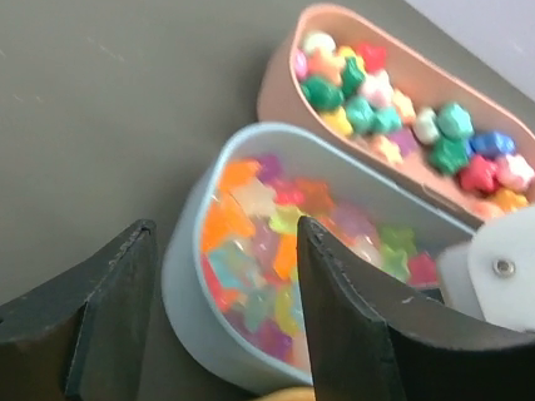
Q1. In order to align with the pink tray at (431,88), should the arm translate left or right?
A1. right

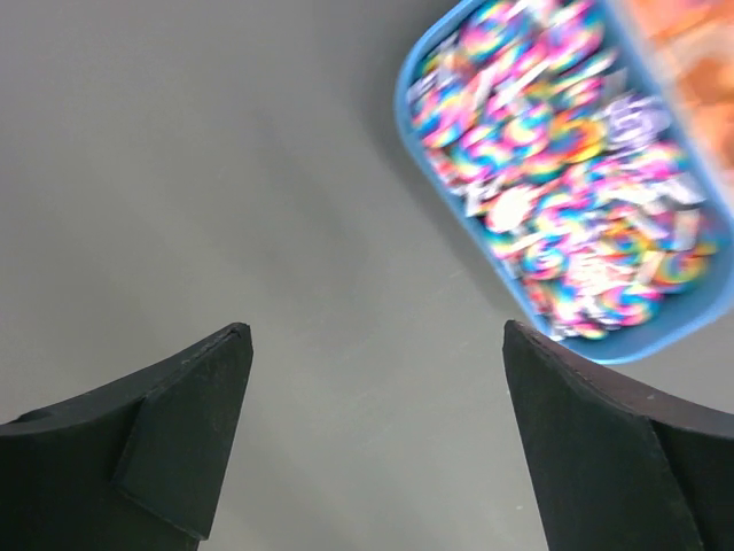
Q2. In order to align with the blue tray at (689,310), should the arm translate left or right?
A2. right

